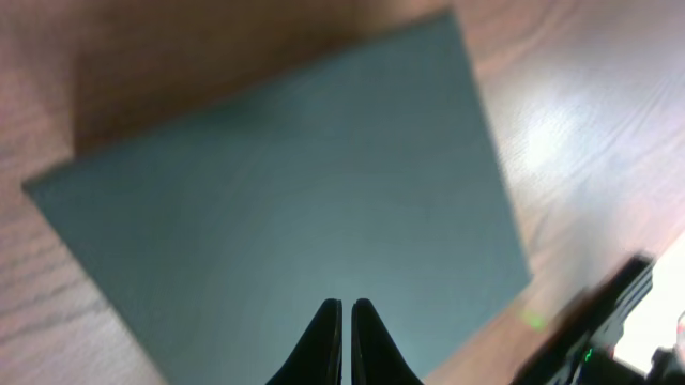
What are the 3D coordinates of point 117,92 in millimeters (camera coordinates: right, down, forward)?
(-126, -56, 190)

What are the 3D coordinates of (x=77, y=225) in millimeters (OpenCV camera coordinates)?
(-98, 12, 125)

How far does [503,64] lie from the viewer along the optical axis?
31.5 cm

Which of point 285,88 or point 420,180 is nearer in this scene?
point 285,88

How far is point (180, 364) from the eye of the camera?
0.498 ft

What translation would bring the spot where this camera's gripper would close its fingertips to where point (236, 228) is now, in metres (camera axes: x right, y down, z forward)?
(-0.046, -0.019, 0.054)

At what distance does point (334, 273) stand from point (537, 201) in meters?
0.30

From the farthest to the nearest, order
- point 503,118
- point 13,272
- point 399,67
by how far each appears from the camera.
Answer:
point 503,118, point 13,272, point 399,67

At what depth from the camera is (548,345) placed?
46.9 cm

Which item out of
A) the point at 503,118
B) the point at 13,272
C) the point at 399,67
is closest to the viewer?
the point at 399,67

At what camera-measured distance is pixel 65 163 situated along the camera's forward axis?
187 mm

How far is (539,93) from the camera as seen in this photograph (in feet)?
1.13

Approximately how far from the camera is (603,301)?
19.53 inches

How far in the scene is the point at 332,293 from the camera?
0.18 metres

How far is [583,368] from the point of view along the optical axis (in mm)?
438

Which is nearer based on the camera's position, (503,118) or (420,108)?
(420,108)

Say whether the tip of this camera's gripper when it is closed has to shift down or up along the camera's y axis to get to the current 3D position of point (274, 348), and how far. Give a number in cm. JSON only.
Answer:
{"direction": "down", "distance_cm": 4.3}

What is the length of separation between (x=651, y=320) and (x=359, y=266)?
706 mm

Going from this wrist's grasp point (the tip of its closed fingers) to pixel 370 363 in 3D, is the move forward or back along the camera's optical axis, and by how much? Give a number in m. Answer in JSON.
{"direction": "back", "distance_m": 0.035}

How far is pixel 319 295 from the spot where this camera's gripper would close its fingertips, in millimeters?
81

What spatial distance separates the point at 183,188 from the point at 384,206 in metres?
0.09

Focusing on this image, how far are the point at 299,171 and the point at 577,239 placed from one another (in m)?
0.43

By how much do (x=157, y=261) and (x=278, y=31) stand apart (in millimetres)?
158

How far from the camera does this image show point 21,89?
173 millimetres

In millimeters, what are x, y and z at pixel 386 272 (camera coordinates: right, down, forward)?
(22, 43, 189)

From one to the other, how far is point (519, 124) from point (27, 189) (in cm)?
36.5
